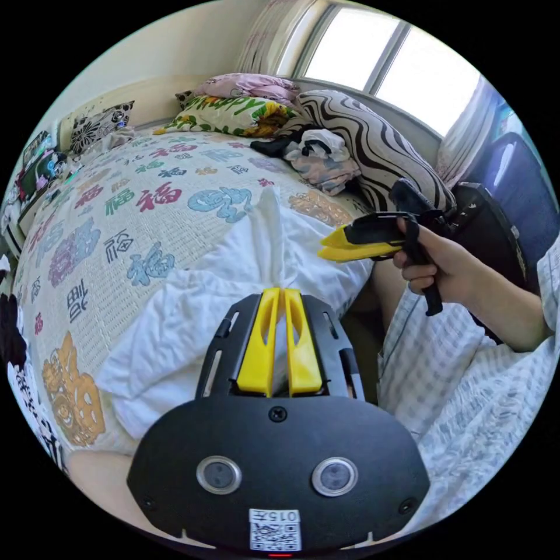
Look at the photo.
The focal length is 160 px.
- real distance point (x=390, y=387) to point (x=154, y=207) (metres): 0.67
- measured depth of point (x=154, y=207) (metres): 0.32
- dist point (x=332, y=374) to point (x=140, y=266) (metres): 0.36
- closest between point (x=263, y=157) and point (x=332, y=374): point (x=332, y=374)
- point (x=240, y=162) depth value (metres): 0.56
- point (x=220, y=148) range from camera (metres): 0.63
